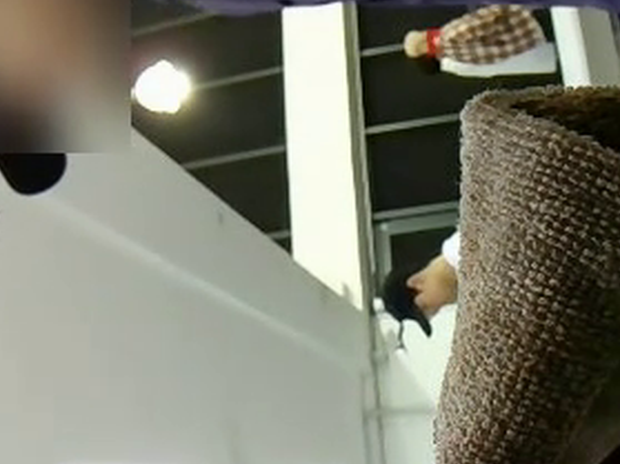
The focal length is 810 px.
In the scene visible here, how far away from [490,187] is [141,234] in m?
3.309

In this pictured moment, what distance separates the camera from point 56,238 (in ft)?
9.116

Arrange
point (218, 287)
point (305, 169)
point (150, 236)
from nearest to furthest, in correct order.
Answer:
point (150, 236)
point (218, 287)
point (305, 169)

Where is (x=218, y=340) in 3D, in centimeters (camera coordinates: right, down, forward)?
(-44.2, 51.3, 384.8)

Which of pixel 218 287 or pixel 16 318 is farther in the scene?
pixel 218 287

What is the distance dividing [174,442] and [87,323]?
0.710m

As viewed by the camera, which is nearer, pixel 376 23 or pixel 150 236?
pixel 150 236

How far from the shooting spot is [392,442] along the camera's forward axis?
6002mm

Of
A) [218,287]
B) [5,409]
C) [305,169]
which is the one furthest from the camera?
[305,169]

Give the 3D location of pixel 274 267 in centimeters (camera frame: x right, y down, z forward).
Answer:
(-21.3, 20.7, 478.2)

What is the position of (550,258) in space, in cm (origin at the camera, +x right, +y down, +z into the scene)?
(3.2, 0.3, 10.4)

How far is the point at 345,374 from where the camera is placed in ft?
18.616

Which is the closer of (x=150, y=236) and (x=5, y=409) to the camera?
(x=5, y=409)

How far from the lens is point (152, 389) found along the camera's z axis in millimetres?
3182

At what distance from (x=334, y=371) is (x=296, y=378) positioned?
0.722 m

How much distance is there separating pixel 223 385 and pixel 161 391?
588 mm

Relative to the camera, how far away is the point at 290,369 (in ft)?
15.283

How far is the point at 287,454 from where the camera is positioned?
4360 mm

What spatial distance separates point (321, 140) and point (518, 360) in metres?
6.056

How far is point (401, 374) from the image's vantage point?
6189mm

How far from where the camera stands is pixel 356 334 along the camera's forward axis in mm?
6084

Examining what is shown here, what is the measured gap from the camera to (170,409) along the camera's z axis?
3.287 meters
